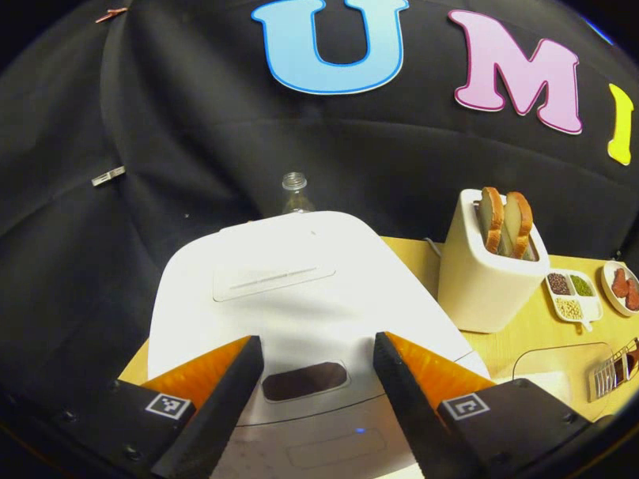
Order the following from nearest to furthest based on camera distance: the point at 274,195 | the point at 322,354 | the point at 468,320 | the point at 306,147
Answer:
the point at 322,354 → the point at 468,320 → the point at 306,147 → the point at 274,195

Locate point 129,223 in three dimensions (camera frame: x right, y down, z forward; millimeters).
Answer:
(-567, -54, 598)

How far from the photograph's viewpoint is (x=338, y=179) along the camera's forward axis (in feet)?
1.725

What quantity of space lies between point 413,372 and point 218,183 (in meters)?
0.611

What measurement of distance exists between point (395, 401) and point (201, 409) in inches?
3.56

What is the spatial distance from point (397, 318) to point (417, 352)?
0.185 ft

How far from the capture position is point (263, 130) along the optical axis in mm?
478

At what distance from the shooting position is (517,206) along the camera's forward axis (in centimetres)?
25.2

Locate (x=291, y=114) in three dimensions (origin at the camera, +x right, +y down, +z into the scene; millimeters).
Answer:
(-56, -287, 451)

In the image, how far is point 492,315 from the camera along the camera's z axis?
281 mm

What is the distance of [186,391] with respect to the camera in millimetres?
81

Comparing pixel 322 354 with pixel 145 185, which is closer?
pixel 322 354

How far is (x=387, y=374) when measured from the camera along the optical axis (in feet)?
0.380

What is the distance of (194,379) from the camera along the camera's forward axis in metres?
0.092

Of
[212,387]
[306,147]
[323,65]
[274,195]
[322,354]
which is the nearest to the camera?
[212,387]

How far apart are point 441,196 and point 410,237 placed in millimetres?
139

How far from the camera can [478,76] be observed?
0.311 m

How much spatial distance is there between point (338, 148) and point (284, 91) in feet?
0.583

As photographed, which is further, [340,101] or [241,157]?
[241,157]

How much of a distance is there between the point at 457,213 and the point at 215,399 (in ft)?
1.384

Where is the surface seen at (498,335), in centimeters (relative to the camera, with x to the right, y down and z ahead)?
(29.2, 17.8, 30.6)

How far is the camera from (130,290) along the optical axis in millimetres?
620

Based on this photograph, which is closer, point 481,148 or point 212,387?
point 212,387
